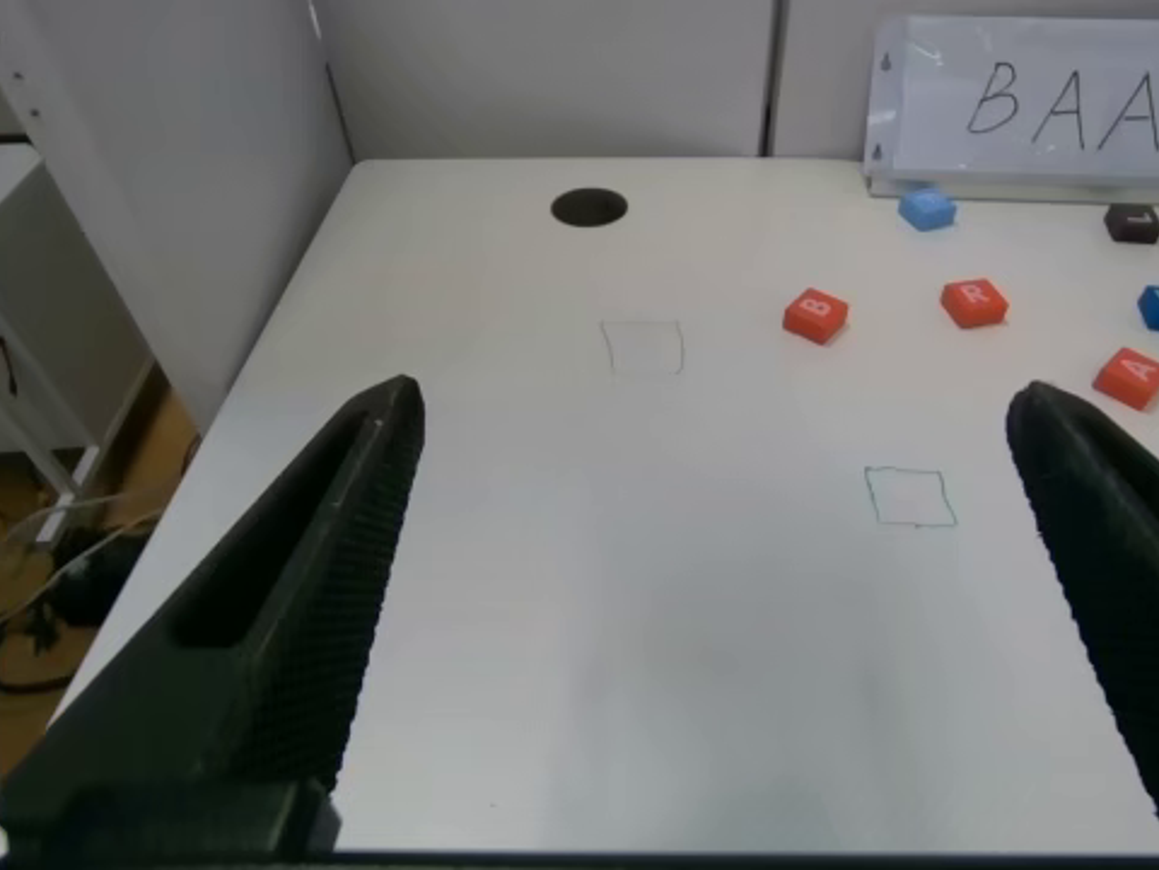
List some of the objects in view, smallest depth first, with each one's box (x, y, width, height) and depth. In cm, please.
- red letter block: [785, 288, 63, 58], 48.1 cm
- red letter block: [942, 278, 67, 51], 49.1 cm
- light blue block: [898, 188, 58, 44], 57.3 cm

